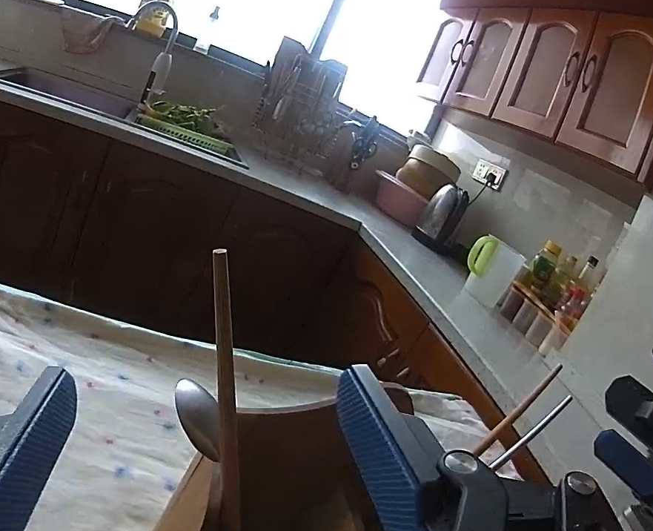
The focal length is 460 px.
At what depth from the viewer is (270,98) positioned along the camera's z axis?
1437mm

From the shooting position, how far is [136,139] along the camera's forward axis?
101.3cm

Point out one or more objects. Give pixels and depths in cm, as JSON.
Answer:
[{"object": "spoon", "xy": [199, 420], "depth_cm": 15.4}]

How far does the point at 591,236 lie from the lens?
47.03 inches

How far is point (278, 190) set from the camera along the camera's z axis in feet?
3.884

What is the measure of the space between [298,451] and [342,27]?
74.32 inches

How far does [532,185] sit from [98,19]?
1.597 metres

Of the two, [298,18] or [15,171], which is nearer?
[15,171]

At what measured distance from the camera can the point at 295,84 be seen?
4.709ft

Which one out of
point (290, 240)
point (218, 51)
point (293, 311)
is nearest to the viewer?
point (290, 240)

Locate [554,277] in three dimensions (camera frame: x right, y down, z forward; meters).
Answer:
(0.680, 0.038, 1.226)

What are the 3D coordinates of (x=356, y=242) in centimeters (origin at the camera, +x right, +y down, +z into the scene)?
(8.3, -6.2, 127.6)

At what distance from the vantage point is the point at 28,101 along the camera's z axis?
0.876 m

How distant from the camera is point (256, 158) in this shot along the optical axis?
1401 mm

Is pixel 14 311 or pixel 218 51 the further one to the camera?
pixel 218 51

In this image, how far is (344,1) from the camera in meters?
1.702

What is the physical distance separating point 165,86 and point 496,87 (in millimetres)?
1113

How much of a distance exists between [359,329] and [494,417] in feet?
1.604
